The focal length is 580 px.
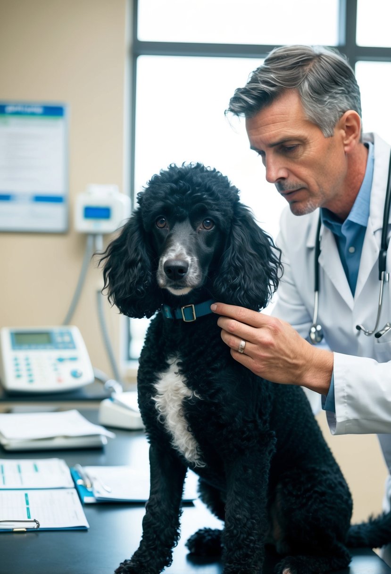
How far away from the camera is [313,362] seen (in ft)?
3.41

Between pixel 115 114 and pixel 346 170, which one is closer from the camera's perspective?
pixel 346 170

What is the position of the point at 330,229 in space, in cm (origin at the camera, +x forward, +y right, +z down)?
(142, 33, -14)

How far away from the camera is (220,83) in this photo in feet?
9.66

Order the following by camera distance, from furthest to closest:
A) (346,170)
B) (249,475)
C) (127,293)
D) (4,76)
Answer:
(4,76) → (346,170) → (127,293) → (249,475)

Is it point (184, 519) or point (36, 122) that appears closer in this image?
point (184, 519)

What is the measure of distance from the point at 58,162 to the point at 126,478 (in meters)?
1.80

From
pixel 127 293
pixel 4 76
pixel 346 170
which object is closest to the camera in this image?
pixel 127 293

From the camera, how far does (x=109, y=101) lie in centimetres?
267

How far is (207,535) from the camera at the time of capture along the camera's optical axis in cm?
101

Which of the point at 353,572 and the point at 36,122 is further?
the point at 36,122

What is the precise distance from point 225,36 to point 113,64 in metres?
0.63

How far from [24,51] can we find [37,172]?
0.53 metres

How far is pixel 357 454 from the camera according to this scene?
9.57ft

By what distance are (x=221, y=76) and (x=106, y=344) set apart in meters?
1.46

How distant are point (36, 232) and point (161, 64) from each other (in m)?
1.06

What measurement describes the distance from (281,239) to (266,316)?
0.56m

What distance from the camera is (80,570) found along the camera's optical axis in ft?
2.91

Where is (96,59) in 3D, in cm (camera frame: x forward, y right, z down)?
(265, -45, -103)

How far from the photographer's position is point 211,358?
940 millimetres

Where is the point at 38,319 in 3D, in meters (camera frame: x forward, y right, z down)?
(2.72, -0.73, 0.15)

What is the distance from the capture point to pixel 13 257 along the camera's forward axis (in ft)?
8.83

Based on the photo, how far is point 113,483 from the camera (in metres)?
1.23
